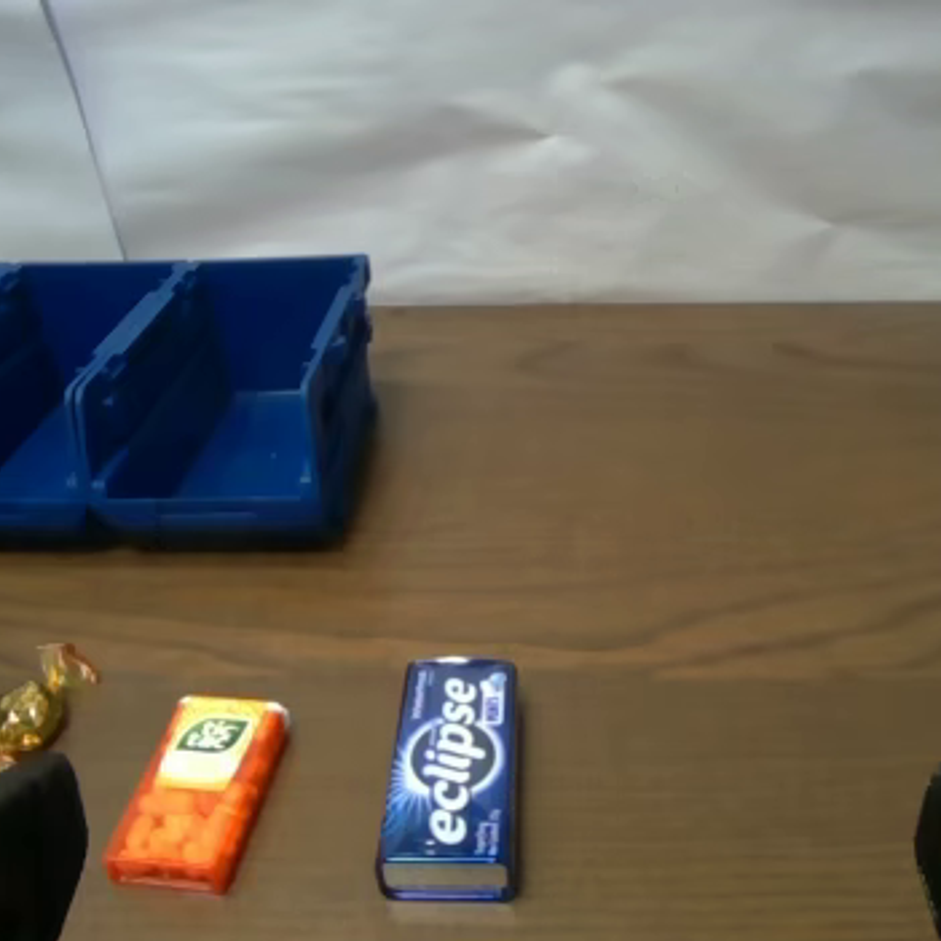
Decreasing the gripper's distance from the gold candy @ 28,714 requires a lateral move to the left.
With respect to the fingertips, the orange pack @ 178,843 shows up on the left side of the frame.
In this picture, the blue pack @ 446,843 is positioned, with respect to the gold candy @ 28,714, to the right.
